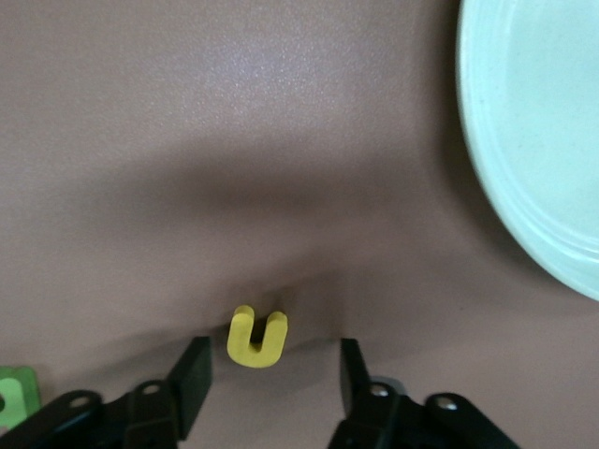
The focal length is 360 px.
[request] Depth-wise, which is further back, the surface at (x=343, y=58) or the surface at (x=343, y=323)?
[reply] the surface at (x=343, y=323)
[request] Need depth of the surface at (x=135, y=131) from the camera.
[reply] approx. 0.135 m
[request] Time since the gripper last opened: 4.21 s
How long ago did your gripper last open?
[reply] My gripper last opened 4.21 s ago.
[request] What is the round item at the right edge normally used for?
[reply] Holding or serving food
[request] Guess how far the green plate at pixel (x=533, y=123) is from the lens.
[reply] approx. 0.138 m
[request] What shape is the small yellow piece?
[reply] The yellow piece is shaped like the letter U.
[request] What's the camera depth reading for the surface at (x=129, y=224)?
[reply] approx. 0.143 m
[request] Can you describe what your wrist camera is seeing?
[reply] A yellow U-shaped piece lies on a brownish-grey surface between two black gripper fingers, with part of a pale turquoise dish at the upper right and a bit of a green piece at the lower left.
